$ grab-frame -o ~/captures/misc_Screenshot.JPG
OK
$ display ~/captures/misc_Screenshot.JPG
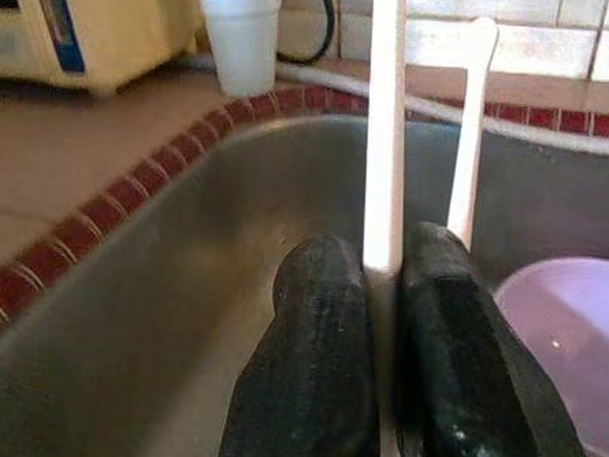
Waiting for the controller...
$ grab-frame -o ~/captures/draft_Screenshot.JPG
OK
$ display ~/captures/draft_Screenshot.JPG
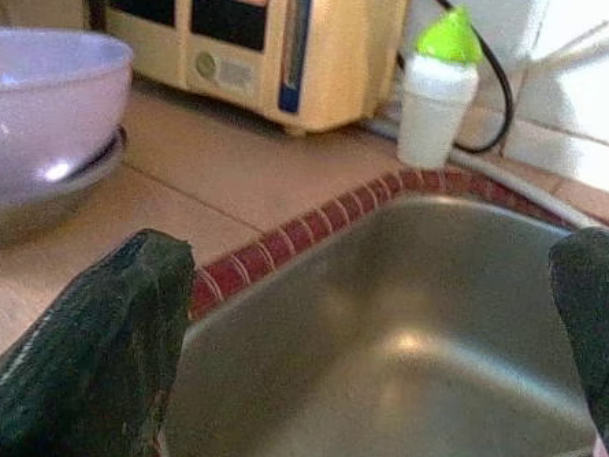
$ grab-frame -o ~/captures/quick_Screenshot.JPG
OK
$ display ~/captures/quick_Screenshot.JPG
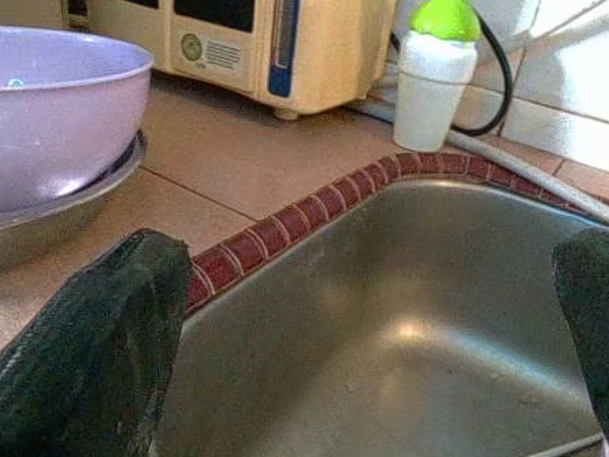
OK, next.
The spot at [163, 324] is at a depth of 3.3 in.
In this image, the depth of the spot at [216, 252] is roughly 10.1 in.
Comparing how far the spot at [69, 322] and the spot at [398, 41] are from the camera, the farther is the spot at [398, 41].
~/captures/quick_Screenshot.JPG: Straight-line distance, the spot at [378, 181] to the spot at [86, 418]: 12.6 in.
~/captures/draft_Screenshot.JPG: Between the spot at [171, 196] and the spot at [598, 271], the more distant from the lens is the spot at [171, 196].
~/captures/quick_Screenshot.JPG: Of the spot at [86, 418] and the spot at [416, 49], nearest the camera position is the spot at [86, 418].
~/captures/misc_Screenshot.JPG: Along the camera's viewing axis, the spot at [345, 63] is 17.2 in out.
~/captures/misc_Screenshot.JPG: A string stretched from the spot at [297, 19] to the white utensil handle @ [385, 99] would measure 14.9 in.
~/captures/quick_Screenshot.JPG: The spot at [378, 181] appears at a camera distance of 14.5 in.
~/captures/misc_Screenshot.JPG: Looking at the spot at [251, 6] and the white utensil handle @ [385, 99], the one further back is the spot at [251, 6].
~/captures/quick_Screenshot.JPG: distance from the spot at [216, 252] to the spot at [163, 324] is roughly 6.9 in
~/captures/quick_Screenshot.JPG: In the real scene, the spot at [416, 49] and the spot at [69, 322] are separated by 13.8 in, point to point.
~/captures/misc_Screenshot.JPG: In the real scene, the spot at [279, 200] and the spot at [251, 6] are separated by 5.2 in, point to point.
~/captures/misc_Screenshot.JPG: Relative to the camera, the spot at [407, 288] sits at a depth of 3.0 in.
